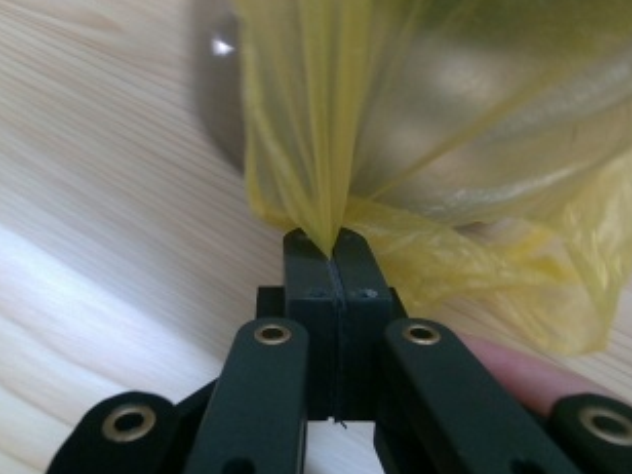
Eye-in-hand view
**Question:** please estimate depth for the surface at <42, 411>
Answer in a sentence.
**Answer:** Its depth is about 0.09m.

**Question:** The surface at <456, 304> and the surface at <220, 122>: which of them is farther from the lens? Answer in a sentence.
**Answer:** It would be the surface at <220, 122>.

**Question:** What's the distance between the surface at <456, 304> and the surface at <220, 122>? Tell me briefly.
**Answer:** Roughly 0.10m.

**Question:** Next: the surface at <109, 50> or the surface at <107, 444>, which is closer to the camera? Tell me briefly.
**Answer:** Closer: the surface at <107, 444>

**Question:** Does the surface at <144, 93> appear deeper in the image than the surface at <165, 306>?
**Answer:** Yep.

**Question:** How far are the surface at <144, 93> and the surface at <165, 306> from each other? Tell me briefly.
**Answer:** ~0.09m

